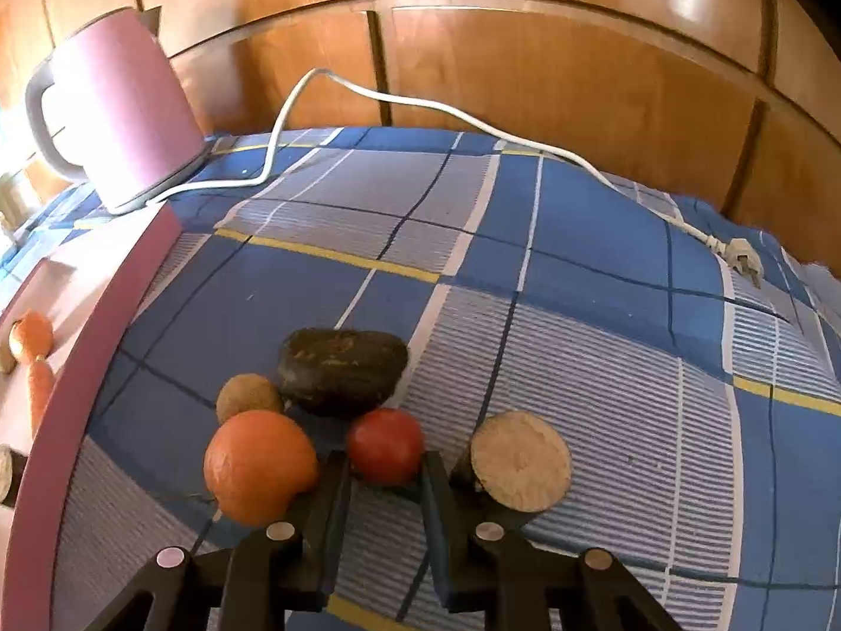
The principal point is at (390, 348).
Question: Please provide the camera-relative position of the pink kettle as an (x, y, z) triple in millimetres, using the convention x forward, y left, z up.
Answer: (220, 253, 254)

